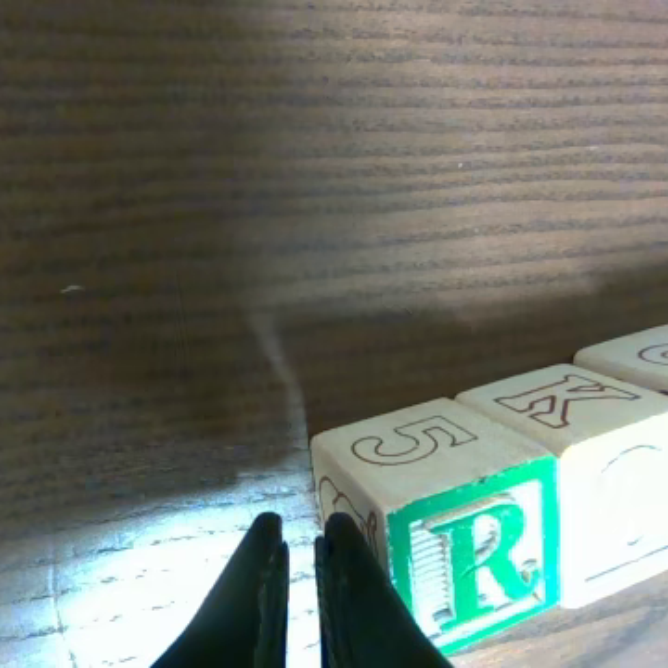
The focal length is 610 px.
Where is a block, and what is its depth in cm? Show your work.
Position in the image: (620, 433)
Opposite edges: (559, 367), (662, 570)
Size in the image = √((662 - 559)² + (570 - 367)²) = 228 px
Physical size ≈ 3.9 cm
Distance from the camera = focal length · physical size / size in the image = 610 · 3.9 / 228 = 10.4 cm
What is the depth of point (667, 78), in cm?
11.9
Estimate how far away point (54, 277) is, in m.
0.089
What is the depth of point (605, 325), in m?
0.127
